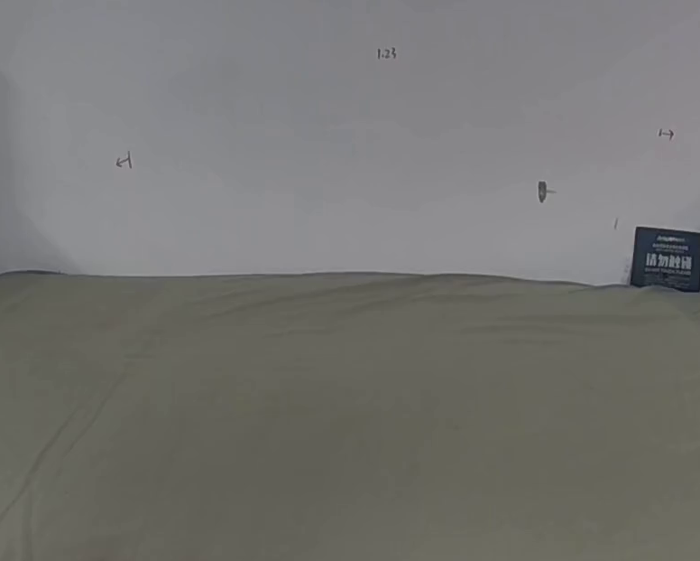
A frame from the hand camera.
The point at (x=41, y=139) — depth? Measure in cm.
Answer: 123.6
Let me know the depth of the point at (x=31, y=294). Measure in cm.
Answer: 105.8
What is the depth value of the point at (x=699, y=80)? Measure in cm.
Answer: 90.1
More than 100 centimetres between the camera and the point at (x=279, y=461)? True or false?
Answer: False
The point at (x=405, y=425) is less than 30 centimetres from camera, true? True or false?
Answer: False
